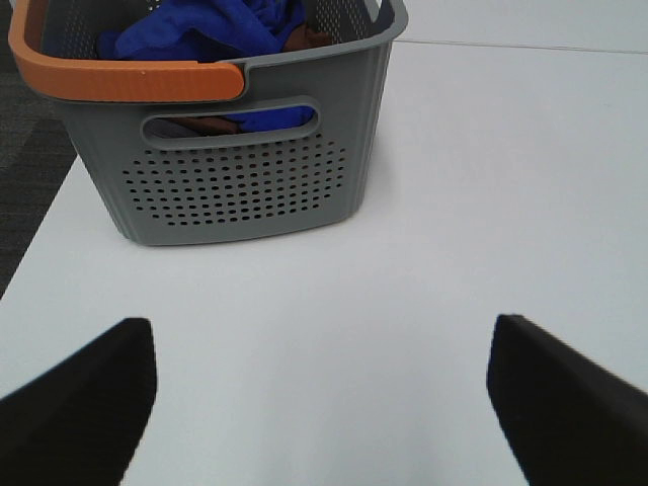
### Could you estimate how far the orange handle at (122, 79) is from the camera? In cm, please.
29.8

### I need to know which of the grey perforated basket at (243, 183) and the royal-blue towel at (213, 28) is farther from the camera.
royal-blue towel

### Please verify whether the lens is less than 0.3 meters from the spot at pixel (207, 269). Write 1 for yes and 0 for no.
0

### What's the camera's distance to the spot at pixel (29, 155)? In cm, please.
158.4

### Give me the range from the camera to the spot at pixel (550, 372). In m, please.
0.094

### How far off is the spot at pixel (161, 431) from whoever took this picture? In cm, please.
34.7

